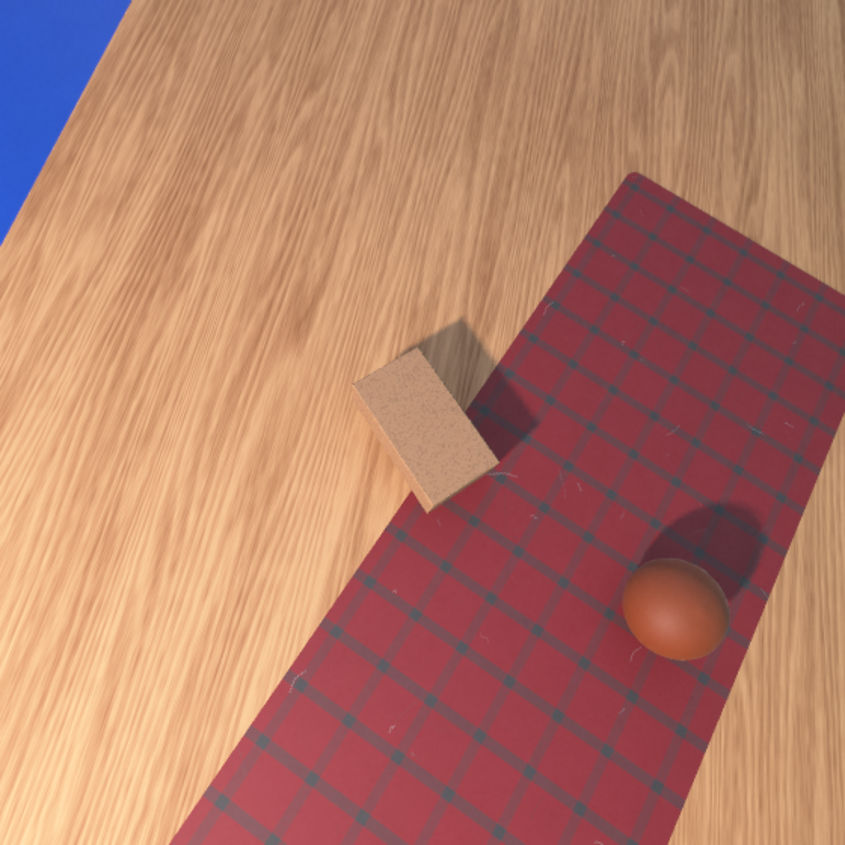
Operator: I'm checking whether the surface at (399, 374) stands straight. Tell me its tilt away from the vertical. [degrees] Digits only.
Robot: 90
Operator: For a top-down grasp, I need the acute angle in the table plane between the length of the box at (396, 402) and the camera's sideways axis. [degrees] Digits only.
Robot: 56
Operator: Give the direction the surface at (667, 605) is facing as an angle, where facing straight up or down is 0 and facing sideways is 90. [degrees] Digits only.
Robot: 37
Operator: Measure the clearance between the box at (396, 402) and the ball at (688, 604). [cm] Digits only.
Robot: 10.4
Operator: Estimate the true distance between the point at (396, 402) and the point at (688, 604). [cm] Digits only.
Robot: 19.9
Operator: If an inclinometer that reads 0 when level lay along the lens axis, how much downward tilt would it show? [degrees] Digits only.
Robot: 73
